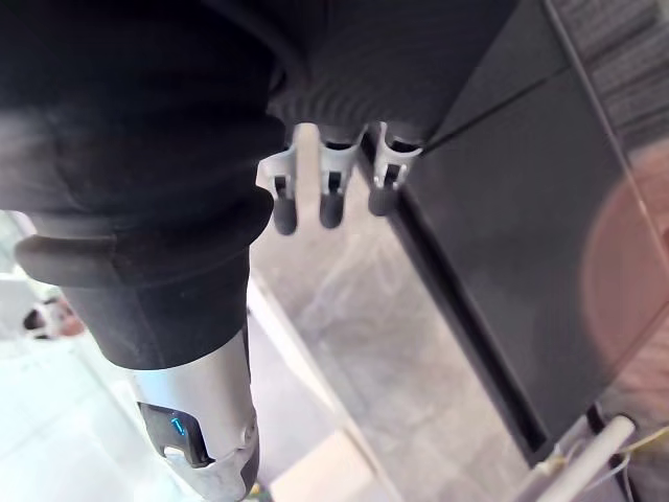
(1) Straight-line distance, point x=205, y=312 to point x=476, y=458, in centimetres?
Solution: About 40.7 cm.
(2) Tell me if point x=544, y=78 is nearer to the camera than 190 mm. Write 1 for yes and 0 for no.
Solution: 0
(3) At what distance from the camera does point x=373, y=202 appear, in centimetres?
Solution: About 17.8 cm.
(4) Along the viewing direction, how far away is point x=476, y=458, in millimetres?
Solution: About 353 mm.
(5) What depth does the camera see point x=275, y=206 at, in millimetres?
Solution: About 160 mm.
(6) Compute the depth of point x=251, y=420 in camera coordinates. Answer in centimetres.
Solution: About 9.0 cm.
